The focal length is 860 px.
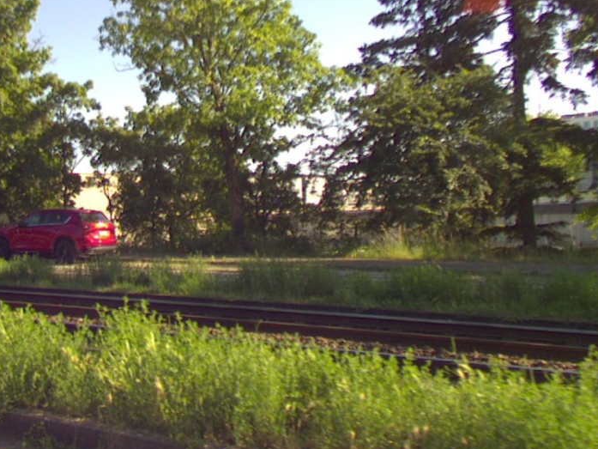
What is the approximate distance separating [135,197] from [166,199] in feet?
4.34

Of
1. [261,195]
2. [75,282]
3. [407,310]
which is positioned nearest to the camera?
[407,310]

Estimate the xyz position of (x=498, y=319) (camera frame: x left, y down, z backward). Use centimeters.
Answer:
(-231, 111, -1124)

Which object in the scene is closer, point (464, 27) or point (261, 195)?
point (261, 195)

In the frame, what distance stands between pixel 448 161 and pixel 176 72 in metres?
9.88

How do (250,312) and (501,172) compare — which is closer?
(250,312)

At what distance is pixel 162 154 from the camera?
120ft

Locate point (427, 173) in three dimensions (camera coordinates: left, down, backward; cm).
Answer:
(-391, -159, -2898)

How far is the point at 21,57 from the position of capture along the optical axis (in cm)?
3749

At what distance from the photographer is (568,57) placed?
38884 millimetres

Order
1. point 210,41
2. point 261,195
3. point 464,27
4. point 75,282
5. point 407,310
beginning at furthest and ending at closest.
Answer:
point 464,27
point 261,195
point 210,41
point 75,282
point 407,310

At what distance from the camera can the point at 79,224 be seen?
2473cm

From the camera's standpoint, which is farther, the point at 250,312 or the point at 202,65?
the point at 202,65

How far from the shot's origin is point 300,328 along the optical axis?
1053cm

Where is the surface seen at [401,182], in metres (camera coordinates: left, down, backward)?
(-3.00, -1.29, -28.05)

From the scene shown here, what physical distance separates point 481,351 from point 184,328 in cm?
323

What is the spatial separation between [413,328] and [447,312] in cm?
89

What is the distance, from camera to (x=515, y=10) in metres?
35.8

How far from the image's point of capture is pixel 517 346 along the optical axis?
31.4 feet

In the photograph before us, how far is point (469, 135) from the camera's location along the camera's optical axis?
2893cm

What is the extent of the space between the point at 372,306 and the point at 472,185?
2099 cm

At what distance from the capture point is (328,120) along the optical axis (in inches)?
1145

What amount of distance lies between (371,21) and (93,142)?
44.9 feet
